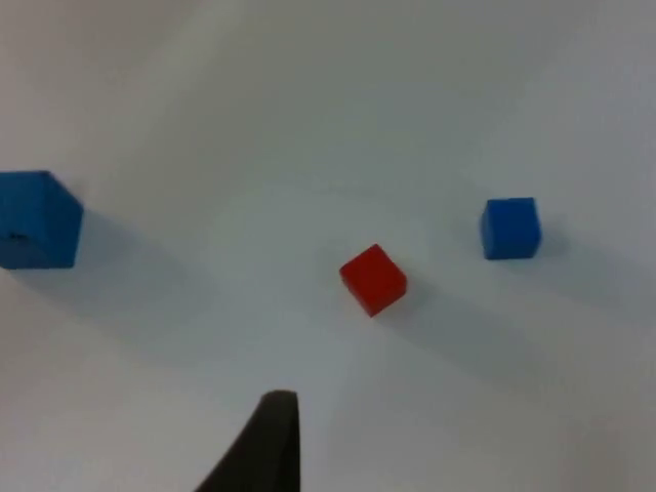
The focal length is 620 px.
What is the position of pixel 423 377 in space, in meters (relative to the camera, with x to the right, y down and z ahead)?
(0.057, 0.068, 0.371)

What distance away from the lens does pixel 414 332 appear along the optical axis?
0.38 meters

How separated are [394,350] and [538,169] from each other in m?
0.16

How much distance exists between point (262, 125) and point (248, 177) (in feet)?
0.15

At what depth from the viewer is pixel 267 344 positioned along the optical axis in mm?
387

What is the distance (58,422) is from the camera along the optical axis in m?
0.38

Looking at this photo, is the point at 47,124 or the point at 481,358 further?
the point at 47,124

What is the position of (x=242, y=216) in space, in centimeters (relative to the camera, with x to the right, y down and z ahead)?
(-5.8, -3.2, 42.5)

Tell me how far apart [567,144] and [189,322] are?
10.99 inches

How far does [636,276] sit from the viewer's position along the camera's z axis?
15.18 inches

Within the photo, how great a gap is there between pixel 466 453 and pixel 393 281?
10.5cm

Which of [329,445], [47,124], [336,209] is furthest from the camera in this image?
[47,124]

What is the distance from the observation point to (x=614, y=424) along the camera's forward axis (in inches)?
13.83

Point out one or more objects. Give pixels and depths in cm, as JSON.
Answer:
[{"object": "small blue cube", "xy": [511, 229], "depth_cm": 37.3}, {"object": "red block", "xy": [374, 280], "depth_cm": 36.9}]

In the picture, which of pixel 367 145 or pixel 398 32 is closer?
pixel 367 145

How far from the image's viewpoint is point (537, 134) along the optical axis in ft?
1.42

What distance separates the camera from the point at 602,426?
351 mm

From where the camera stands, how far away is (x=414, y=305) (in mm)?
389
